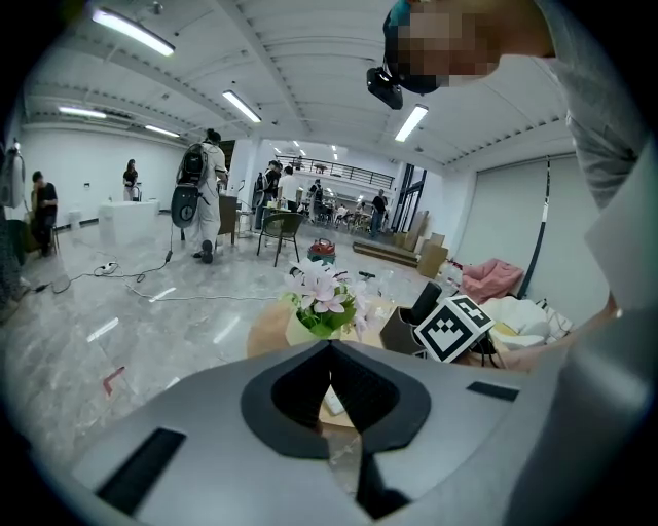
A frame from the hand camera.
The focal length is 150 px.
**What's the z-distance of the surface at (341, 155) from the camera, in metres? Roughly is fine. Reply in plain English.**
About 4.6 m from the camera.

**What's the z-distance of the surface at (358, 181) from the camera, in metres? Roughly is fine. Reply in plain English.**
About 4.9 m from the camera.

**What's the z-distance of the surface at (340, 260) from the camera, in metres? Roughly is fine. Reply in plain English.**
About 2.8 m from the camera.

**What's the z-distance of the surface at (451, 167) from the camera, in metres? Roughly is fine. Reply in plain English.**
About 2.9 m from the camera.

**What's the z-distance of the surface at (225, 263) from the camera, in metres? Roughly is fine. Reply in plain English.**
About 1.6 m from the camera.

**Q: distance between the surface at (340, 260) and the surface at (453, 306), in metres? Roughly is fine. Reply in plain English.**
Straight line: 2.6 m.

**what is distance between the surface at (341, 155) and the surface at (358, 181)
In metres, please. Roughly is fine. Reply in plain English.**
Approximately 1.0 m.

